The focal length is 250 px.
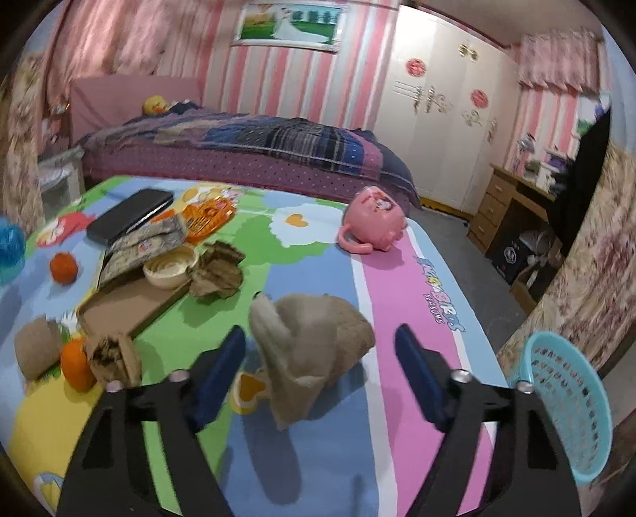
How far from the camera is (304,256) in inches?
11.73

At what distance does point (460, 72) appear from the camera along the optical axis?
1.604 metres

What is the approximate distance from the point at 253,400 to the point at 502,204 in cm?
213.2

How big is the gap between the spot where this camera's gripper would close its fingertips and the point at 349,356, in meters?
0.046

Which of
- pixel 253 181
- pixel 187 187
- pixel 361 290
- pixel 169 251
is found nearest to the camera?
pixel 169 251

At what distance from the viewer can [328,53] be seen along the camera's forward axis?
209.7 cm

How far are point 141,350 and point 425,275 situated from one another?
1.079 ft

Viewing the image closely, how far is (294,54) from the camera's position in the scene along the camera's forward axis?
2.122 m

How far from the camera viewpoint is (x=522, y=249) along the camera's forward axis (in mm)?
1343

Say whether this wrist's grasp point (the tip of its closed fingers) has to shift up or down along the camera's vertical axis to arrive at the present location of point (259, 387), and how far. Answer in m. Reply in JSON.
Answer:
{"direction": "down", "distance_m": 0.053}

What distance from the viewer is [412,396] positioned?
0.539 feet

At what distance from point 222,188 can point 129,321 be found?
297 mm

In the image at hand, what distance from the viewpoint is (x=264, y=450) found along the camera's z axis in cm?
11.6

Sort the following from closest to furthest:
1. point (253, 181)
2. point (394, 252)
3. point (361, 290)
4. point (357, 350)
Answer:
point (357, 350) → point (361, 290) → point (394, 252) → point (253, 181)

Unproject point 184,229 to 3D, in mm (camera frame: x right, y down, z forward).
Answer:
(-139, -32, 225)

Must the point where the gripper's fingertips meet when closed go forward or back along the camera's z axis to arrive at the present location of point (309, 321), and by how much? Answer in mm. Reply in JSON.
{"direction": "back", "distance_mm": 25}

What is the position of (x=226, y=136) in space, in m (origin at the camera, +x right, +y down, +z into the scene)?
(-0.436, -0.587, 0.993)

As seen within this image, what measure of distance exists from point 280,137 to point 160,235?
954mm

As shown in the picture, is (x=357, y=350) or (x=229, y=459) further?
(x=357, y=350)

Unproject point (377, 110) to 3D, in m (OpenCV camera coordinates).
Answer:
(0.558, -1.428, 1.968)

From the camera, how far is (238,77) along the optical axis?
2292mm

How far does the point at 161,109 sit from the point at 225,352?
2573mm

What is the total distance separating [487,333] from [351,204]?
1.104 m

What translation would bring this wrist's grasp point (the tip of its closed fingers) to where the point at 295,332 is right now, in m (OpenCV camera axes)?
(-0.012, -0.003, -0.019)

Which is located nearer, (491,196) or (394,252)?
(394,252)

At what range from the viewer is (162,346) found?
157 mm

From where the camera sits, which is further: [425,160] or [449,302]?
[425,160]
